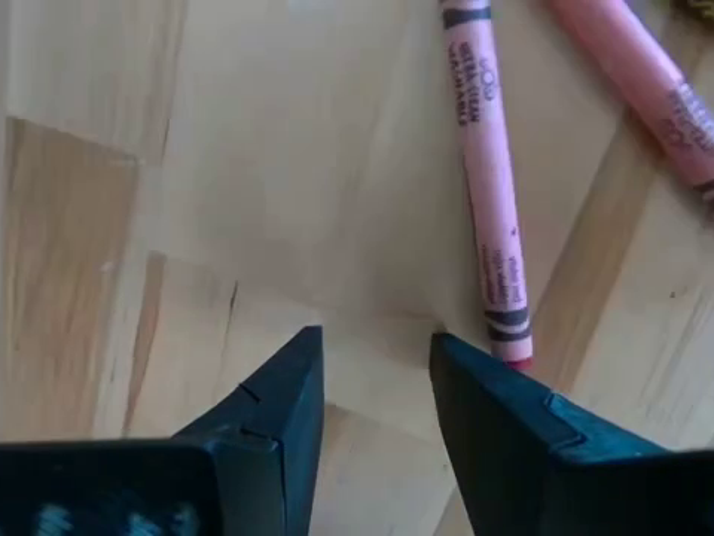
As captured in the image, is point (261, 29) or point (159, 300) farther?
point (159, 300)

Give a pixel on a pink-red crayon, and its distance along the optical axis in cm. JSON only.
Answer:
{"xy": [485, 194], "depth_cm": 9.1}

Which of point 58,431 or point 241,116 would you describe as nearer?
point 241,116

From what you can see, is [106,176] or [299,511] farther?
[106,176]

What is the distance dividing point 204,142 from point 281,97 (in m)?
0.021

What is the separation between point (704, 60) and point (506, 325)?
0.057 metres

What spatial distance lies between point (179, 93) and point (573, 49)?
0.080 meters

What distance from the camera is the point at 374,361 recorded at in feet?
0.367

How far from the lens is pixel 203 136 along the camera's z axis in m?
0.106

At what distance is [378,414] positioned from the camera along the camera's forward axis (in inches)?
4.55

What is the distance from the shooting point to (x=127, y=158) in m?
0.112

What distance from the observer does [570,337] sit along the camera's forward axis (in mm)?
100

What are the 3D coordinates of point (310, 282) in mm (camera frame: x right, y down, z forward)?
(-11, 3, 110)

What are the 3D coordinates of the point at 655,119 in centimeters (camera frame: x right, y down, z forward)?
(5.2, -2.6, 8.4)

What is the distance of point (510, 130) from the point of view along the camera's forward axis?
92mm

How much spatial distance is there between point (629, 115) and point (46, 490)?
0.099 metres

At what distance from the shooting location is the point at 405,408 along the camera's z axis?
0.114 meters

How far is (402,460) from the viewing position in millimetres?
118
